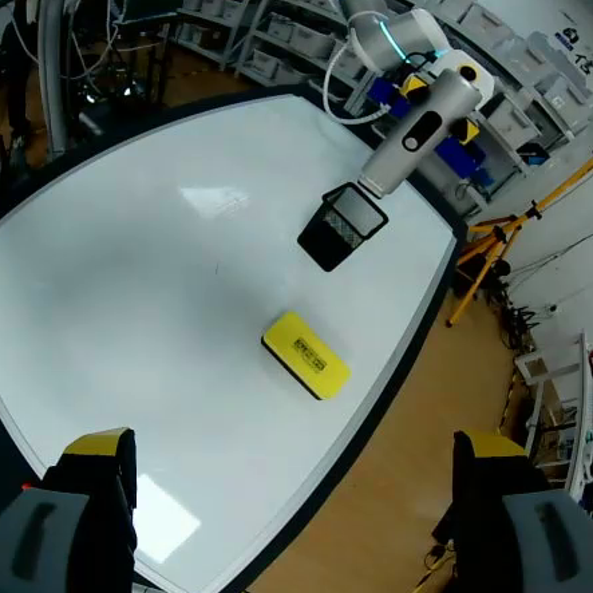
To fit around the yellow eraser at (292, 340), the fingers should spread 2.0 inches.
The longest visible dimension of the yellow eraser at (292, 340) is 4.3 inches.
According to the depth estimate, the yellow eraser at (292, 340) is 12.7 inches from the camera.
